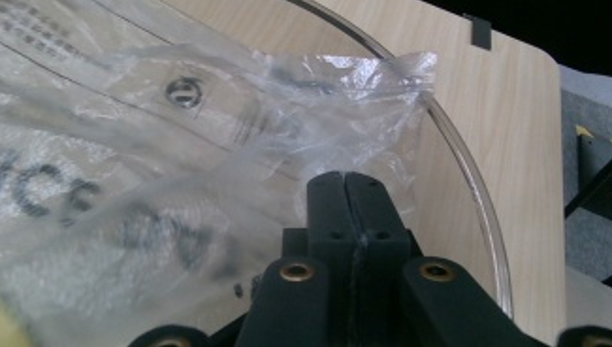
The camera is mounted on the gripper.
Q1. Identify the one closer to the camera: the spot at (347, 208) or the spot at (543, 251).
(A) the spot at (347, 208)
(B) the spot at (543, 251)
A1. (A) the spot at (347, 208)

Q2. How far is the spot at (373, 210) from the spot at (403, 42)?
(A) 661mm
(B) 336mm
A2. (B) 336mm

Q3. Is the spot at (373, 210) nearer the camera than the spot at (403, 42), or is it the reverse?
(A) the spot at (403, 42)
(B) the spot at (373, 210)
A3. (B) the spot at (373, 210)

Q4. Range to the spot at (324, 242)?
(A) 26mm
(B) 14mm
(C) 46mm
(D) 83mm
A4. (D) 83mm

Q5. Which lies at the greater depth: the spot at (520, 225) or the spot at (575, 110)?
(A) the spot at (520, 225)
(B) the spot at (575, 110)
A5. (B) the spot at (575, 110)

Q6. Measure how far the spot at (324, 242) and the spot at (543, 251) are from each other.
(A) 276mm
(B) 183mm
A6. (A) 276mm

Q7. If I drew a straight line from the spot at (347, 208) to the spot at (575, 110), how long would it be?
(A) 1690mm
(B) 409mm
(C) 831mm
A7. (A) 1690mm

